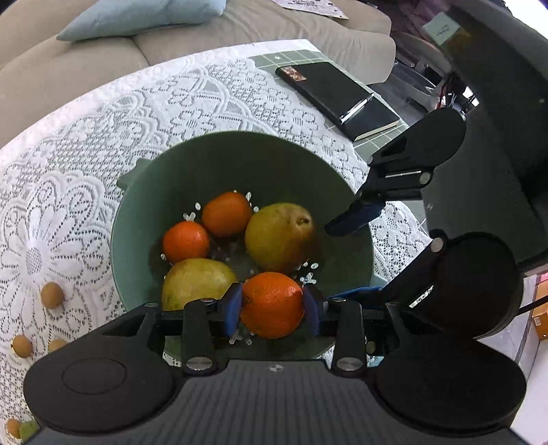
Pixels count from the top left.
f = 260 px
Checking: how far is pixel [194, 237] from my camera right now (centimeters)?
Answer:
21.0 centimeters
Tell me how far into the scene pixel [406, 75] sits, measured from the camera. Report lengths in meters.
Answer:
1.356 meters
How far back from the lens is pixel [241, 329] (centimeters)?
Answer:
21.8 centimeters
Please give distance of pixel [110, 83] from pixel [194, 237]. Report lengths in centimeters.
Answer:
38.9 centimeters
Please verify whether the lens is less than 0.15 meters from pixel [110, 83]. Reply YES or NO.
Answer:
NO
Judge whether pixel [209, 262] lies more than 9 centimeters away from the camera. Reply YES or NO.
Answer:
YES
